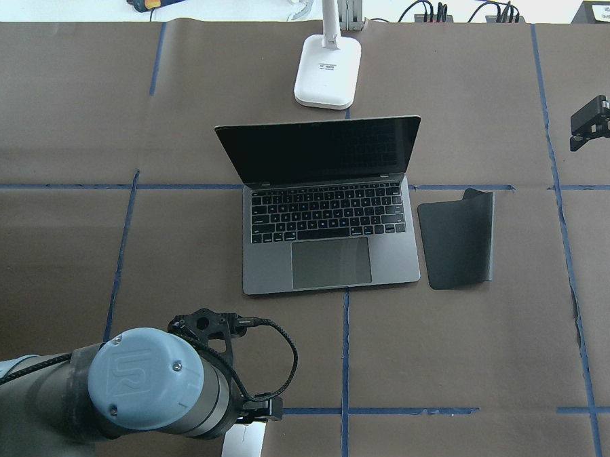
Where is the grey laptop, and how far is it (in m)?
(344, 188), 0.889 m
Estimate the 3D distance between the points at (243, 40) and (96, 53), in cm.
31.1
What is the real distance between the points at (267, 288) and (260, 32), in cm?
57.6
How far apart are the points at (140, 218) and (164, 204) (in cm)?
4.9
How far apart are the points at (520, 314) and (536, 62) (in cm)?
55.2
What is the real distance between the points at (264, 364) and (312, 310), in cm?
11.8
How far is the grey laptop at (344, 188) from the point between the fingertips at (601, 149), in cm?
43.0
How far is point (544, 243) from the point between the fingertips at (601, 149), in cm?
21.7
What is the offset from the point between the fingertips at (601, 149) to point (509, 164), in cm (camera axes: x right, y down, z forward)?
-6.1, -1.6, 22.6
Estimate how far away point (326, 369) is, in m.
0.783
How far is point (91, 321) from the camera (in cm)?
80.0
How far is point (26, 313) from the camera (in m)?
0.808
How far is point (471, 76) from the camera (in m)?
0.989
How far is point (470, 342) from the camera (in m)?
0.795
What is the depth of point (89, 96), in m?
0.969
